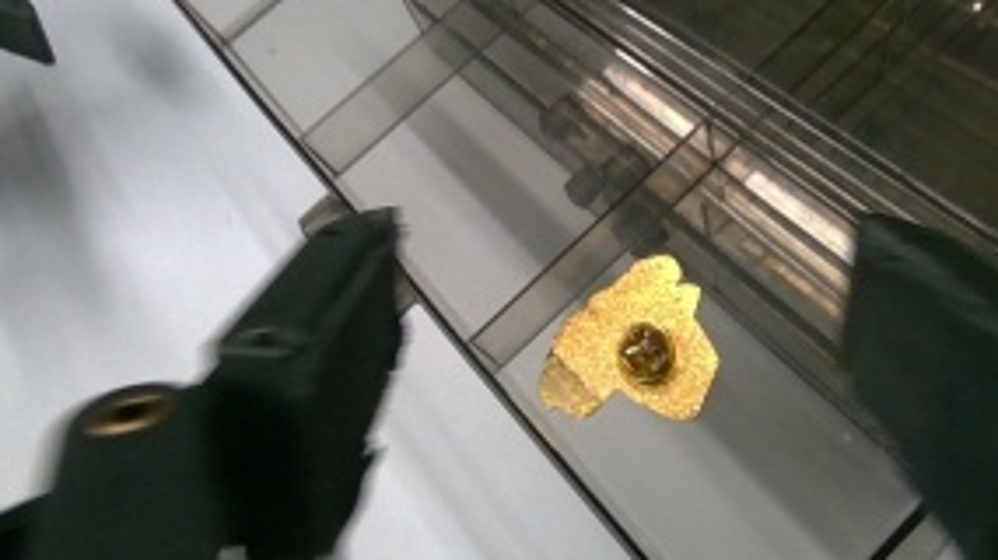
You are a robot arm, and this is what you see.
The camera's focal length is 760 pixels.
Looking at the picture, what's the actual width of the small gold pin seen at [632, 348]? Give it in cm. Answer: 2.9 cm
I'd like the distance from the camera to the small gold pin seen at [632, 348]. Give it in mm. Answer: 151 mm
